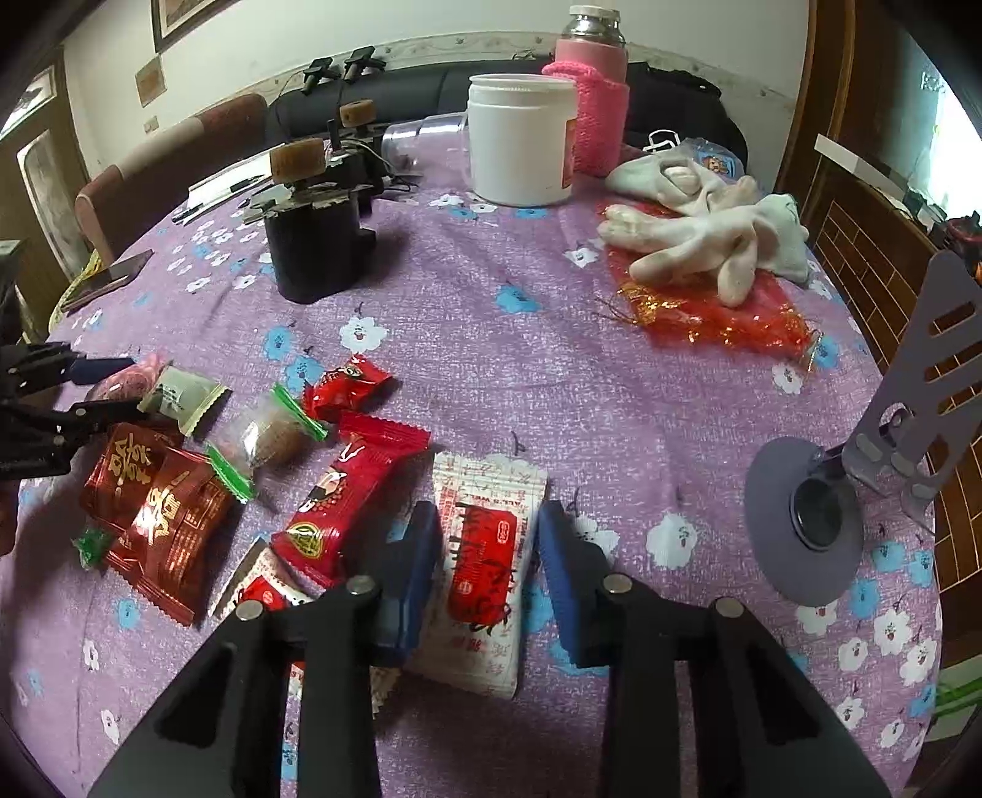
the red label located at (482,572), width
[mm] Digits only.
16
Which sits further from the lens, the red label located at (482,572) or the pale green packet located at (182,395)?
pale green packet
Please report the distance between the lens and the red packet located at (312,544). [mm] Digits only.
106
